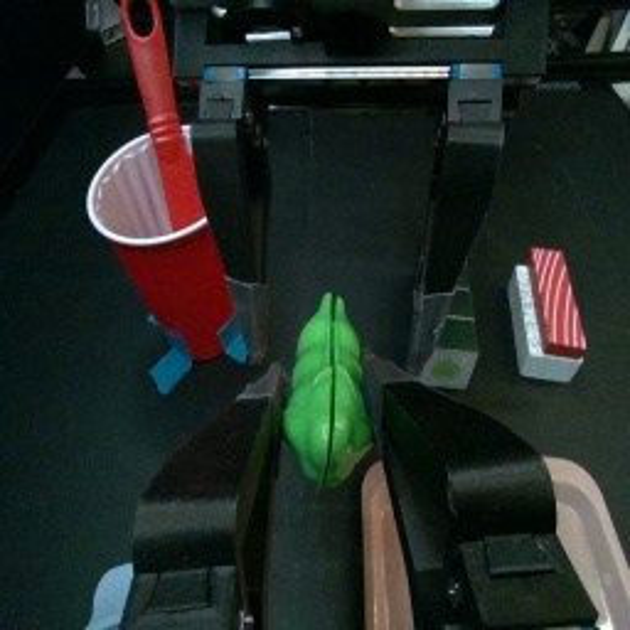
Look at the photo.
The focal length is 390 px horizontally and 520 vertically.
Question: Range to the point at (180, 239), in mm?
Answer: 278

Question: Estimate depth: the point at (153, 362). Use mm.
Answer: 371

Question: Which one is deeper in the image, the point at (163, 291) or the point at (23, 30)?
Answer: point at (23, 30)

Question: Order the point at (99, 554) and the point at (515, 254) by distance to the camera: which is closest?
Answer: point at (99, 554)

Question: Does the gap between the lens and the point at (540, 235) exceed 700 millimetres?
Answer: no

